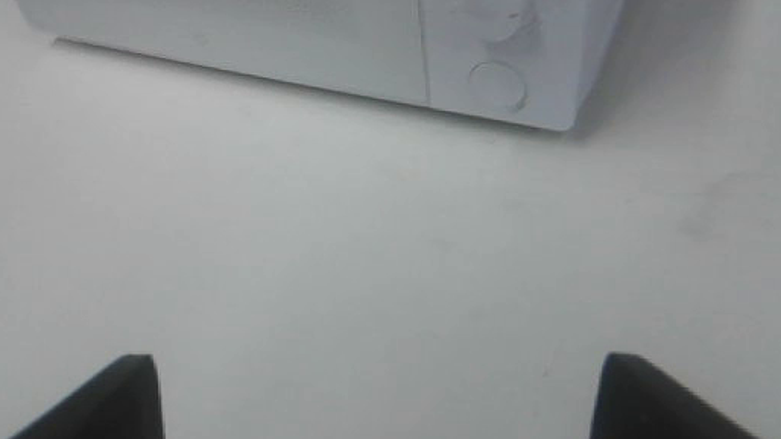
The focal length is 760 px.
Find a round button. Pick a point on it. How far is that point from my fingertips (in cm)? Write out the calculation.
Where the fingertips would meet: pixel (373, 409), depth: about 12.0 cm
Round button: pixel (499, 88), depth: about 45.8 cm
Forward = object depth - fingertip depth = 45.8 - 12.0 = 33.8 cm
Right of the fingertips: about 7.6 cm
Down from the fingertips: about -10.6 cm
Total distance = sqrt(forward^2 + right^2 + down^2) = sqrt(33.8^2 + 7.6^2 + (-10.6)^2) = 36.2 cm
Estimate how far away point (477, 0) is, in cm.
39.6
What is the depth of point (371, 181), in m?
0.484
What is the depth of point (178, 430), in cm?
38.9
